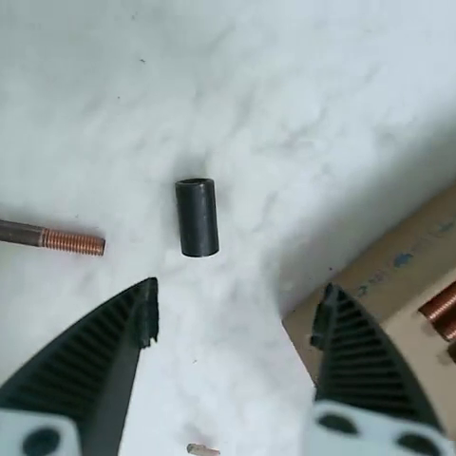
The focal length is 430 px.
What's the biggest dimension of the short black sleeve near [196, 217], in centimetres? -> I'd put the short black sleeve near [196, 217] at 3.5 cm.
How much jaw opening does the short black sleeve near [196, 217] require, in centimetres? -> Approximately 1.7 cm.
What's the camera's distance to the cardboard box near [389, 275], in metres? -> The camera is 0.185 m from the cardboard box near [389, 275].
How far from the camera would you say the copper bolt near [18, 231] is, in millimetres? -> Somewhere near 194 mm.
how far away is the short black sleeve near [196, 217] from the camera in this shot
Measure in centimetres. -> Looks like 18.9 cm.
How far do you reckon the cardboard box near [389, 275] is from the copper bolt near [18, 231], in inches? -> ~6.5 in
